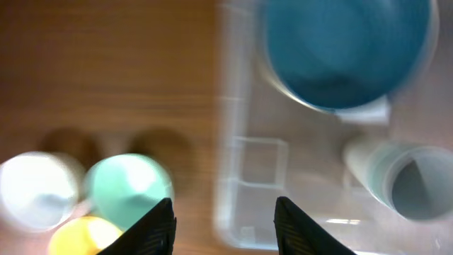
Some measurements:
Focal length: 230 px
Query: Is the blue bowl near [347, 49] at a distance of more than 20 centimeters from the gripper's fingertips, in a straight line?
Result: yes
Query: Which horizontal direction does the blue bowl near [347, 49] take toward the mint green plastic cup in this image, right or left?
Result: left
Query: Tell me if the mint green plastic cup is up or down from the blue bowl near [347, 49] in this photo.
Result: down
